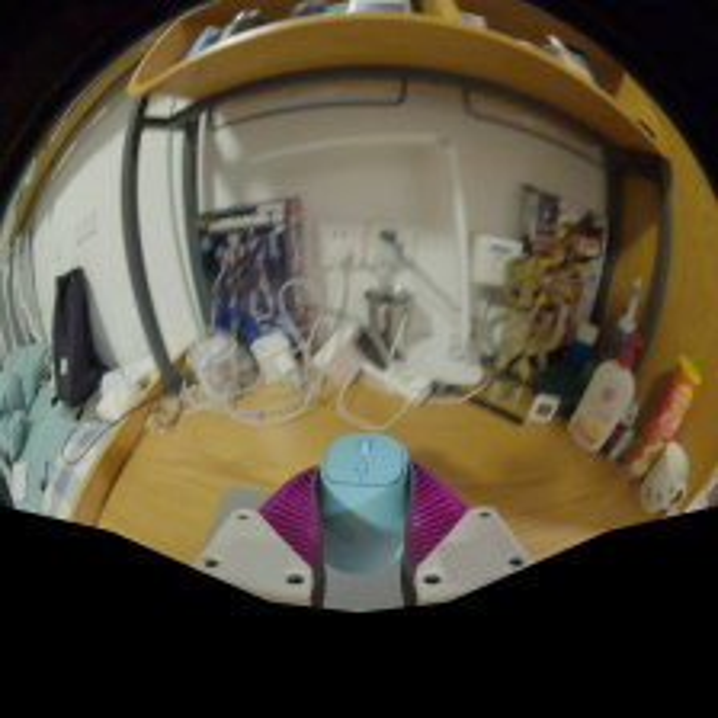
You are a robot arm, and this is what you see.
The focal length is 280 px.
(1) Estimate the camera's range to the point at (x=149, y=213). (Unit: mm) Answer in JSON.
Solution: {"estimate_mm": 453}
(2) Estimate the distance between the camera and the point at (x=270, y=174). (Unit: mm) Answer in JSON.
Solution: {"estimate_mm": 427}
(3) Which is nearest the camera out of the point at (x=306, y=235) and the point at (x=264, y=203)? Answer in JSON.
Solution: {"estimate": "point at (x=264, y=203)"}
(4) depth from camera for the point at (x=344, y=200)
(Unit: mm) Answer in JSON.
Solution: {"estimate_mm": 450}
(5) i need the depth for the point at (x=418, y=299)
(Unit: mm) Answer in JSON.
Solution: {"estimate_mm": 539}
(6) Can you measure the point at (x=149, y=213) to the point at (x=264, y=203) in mm? Answer in JSON.
Solution: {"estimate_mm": 371}
(7) What's the depth of the point at (x=277, y=149) in this frame in mm? Answer in JSON.
Solution: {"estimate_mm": 397}
